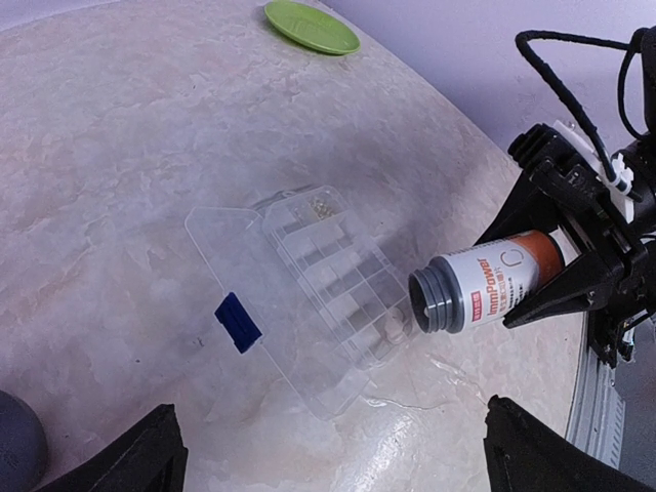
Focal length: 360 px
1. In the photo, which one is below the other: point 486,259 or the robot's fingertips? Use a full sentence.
In the photo, the robot's fingertips are below point 486,259.
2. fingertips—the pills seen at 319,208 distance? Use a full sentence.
Measured at the fingertips, my distance to the pills seen at 319,208 is 0.204m.
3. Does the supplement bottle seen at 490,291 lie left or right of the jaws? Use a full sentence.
The supplement bottle seen at 490,291 lies to the gripper's right.
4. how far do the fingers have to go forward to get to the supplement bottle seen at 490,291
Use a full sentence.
The forward offset of the supplement bottle seen at 490,291 from the gripper's fingertips along the tool axis is 0.101m.
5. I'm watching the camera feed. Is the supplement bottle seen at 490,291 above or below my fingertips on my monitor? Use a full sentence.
In the camera image, the supplement bottle seen at 490,291 is above the fingertips.
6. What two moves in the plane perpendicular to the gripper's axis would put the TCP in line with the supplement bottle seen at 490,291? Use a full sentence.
To line the gripper up with the supplement bottle seen at 490,291 in its own frame, it should move 0.093m right and 0.022m down.
